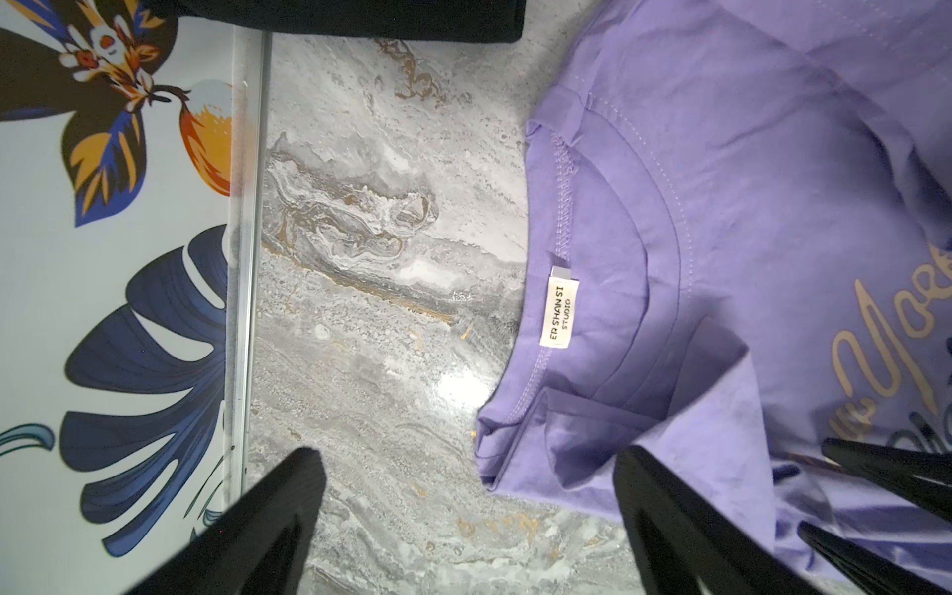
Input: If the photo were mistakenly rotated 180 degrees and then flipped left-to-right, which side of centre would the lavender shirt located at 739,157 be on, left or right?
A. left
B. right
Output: B.
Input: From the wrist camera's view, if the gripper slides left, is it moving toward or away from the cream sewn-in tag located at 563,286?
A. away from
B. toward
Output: A.
